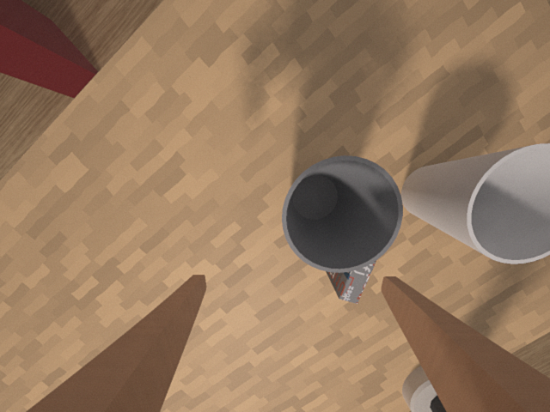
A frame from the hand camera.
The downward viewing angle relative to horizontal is 79 degrees.
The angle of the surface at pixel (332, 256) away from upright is 8 degrees.
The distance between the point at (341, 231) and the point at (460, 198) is 0.088 m.
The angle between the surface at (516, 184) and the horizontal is 82 degrees.
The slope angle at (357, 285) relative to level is 0 degrees.
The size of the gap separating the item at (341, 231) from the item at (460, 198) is 0.047 m.
